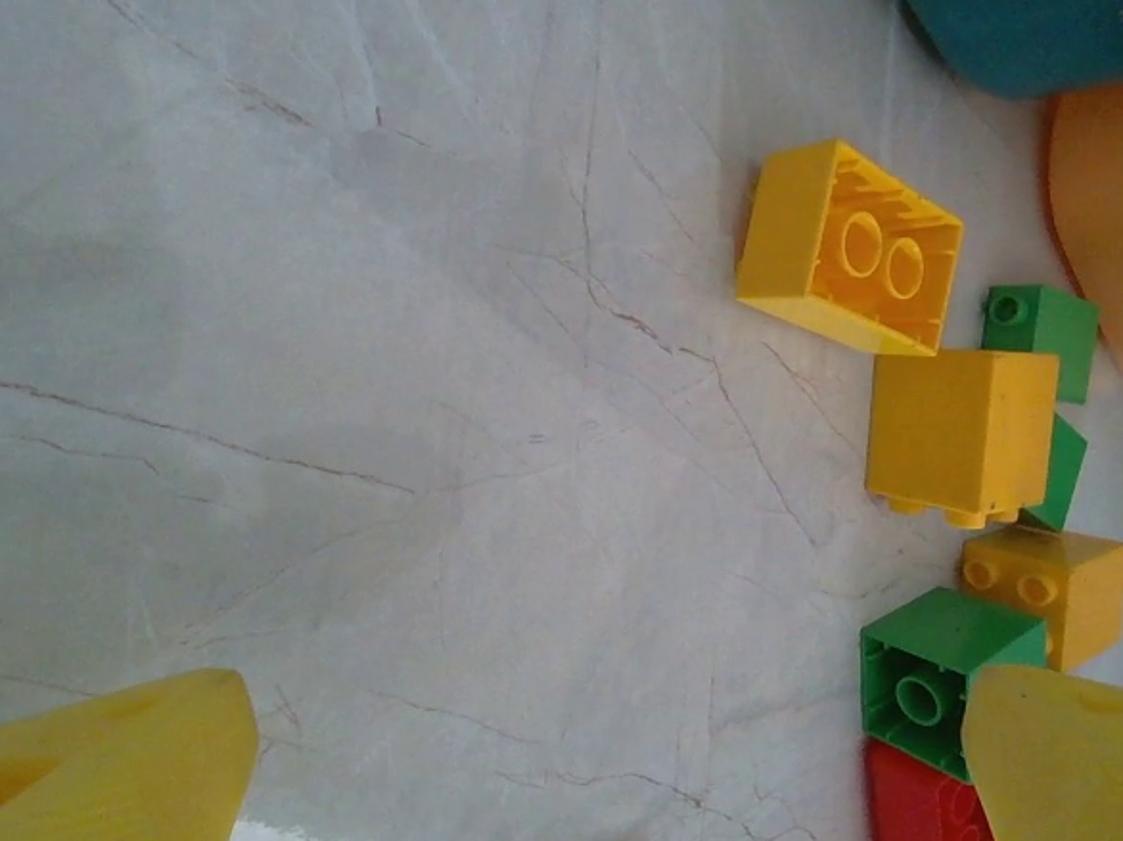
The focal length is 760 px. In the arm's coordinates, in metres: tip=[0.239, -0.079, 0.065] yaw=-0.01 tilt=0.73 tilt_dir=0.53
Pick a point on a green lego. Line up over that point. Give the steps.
Green lego: at (926, 650)
Spot straight below the gripper: (437, 603)
Error right in the picture ≈ 0.122 m
Error up in the picture ≈ -0.033 m
Picture right, in the arm's axes = (cos(yaw), sin(yaw)) = (cos(-0.01), sin(-0.01)) = (1.000, -0.010)
Picture up, in the arm's axes = (-sin(yaw), cos(yaw)) = (0.010, 1.000)
Move = error right · picture right + error up · picture up = 0.122 · (1.000, -0.010) + (-0.033) · (0.010, 1.000) = (0.122, -0.034) m
Goal = tip + move = (0.239, -0.079) + (0.122, -0.034) = (0.361, -0.113) m
Distance to move = √(0.122² + (-0.034)²) = 0.127 m
Already lined up (within 0.02 m)? 0.127 ≥ 0.02, so no
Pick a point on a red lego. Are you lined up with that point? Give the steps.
Red lego: at (930, 824)
Spot straight below the gripper: (437, 603)
Error right in the picture ≈ 0.127 m
Error up in the picture ≈ -0.082 m
Picture right, in the arm's axes = (cos(yaw), sin(yaw)) = (cos(-0.01), sin(-0.01)) = (1.000, -0.010)
Picture up, in the arm's axes = (-sin(yaw), cos(yaw)) = (0.010, 1.000)
Move = error right · picture right + error up · picture up = 0.127 · (1.000, -0.010) + (-0.082) · (0.010, 1.000) = (0.126, -0.083) m
Goal = tip + move = (0.239, -0.079) + (0.126, -0.083) = (0.365, -0.162) m
Distance to move = √(0.126² + (-0.083)²) = 0.151 m
Lined up (within 0.02 m)? 0.151 ≥ 0.02, so no
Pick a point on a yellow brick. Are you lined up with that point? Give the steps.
Yellow brick: at (1066, 579)
Spot straight below the gripper: (437, 603)
Error right in the picture ≈ 0.169 m
Error up in the picture ≈ -0.020 m, ignoring height (the point only appears above the landing spot because of the viewpoint)
Picture right, in the arm's axes = (cos(yaw), sin(yaw)) = (cos(-0.01), sin(-0.01)) = (1.000, -0.010)
Picture up, in the arm's axes = (-sin(yaw), cos(yaw)) = (0.010, 1.000)
Move = error right · picture right + error up · picture up = 0.169 · (1.000, -0.010) + (-0.020) · (0.010, 1.000) = (0.169, -0.022) m
Goal = tip + move = (0.239, -0.079) + (0.169, -0.022) = (0.408, -0.101) m
Distance to move = √(0.169² + (-0.022)²) = 0.170 m
Lined up (within 0.02 m)? 0.170 ≥ 0.02, so no
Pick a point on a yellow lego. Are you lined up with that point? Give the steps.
Yellow lego: at (849, 257)
Spot straight below the gripper: (437, 603)
Error right in the picture ≈ 0.084 m
Error up in the picture ≈ 0.063 m
Picture right, in the arm's axes = (cos(yaw), sin(yaw)) = (cos(-0.01), sin(-0.01)) = (1.000, -0.010)
Picture up, in the arm's axes = (-sin(yaw), cos(yaw)) = (0.010, 1.000)
Move = error right · picture right + error up · picture up = 0.084 · (1.000, -0.010) + 0.063 · (0.010, 1.000) = (0.085, 0.062) m
Goal = tip + move = (0.239, -0.079) + (0.085, 0.062) = (0.324, -0.017) m
Distance to move = √(0.085² + 0.062²) = 0.105 m
Lined up (within 0.02 m)? 0.105 ≥ 0.02, so no
